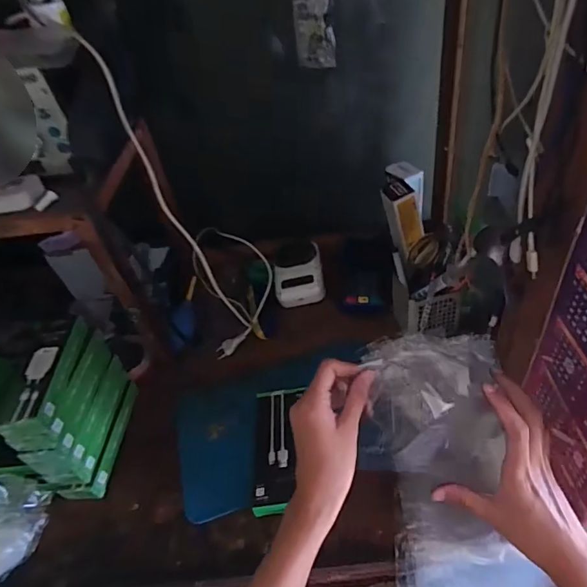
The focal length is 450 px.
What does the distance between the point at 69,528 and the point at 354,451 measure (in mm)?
399

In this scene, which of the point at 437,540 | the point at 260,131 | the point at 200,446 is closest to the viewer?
the point at 437,540

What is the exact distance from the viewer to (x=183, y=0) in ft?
2.690

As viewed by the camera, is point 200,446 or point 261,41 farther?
point 261,41

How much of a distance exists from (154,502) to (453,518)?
0.360m

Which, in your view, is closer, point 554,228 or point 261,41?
point 554,228

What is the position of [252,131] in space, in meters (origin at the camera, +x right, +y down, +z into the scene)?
(-0.085, -0.350, 0.975)

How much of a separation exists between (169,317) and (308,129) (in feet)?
1.783

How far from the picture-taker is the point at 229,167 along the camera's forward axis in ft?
3.197

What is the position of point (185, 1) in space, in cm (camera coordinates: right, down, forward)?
(-18.9, -52.4, 82.1)

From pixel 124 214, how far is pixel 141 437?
1.206ft

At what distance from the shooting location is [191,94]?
890 millimetres

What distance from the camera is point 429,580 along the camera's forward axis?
1.532 feet

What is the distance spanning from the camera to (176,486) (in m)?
0.587

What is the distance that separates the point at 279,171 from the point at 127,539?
75.5 centimetres

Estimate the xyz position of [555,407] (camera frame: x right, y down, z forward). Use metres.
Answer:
(0.265, 0.115, 0.425)

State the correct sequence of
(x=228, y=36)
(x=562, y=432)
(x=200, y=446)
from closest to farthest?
(x=562, y=432), (x=200, y=446), (x=228, y=36)

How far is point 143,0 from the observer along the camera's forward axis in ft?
2.565

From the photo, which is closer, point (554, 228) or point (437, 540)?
point (554, 228)

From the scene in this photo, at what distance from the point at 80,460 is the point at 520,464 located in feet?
1.602

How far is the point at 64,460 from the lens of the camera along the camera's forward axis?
21.41 inches

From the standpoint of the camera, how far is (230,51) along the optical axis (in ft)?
2.949

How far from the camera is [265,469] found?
0.550 meters
